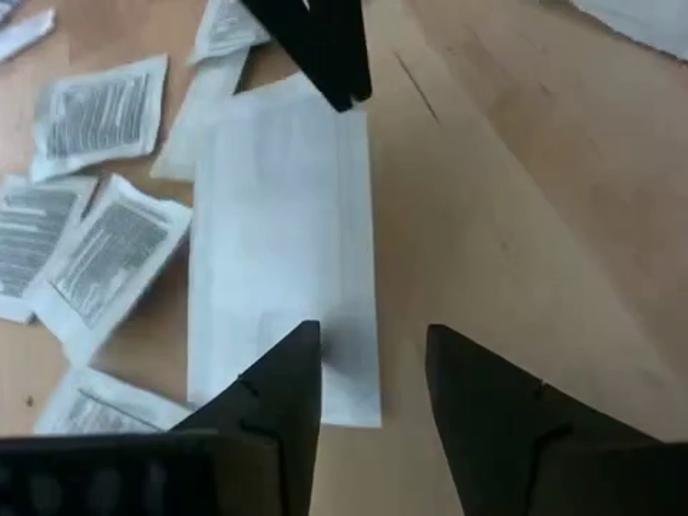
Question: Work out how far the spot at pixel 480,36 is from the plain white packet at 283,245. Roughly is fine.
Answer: About 0.09 m.

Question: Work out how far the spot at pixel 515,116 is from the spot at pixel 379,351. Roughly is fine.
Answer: About 0.07 m.

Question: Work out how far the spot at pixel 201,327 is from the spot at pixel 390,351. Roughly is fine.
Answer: About 0.05 m.

